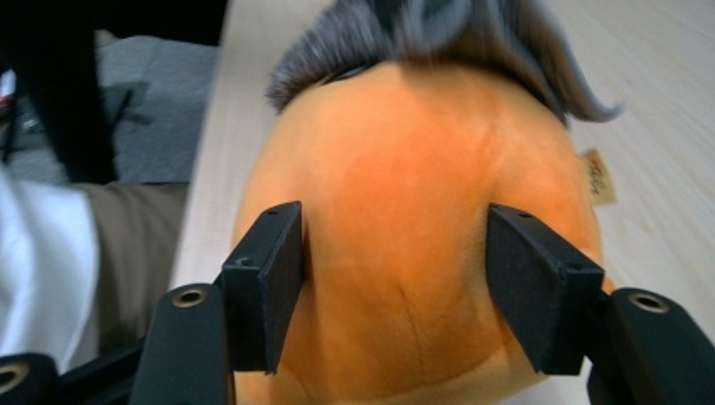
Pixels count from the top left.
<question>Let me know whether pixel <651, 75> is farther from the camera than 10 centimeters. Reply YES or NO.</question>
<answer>YES</answer>
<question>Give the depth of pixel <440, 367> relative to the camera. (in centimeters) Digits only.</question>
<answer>8.7</answer>
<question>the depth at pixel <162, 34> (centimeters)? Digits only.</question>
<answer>123.4</answer>
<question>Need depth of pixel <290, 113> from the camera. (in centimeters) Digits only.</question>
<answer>12.5</answer>
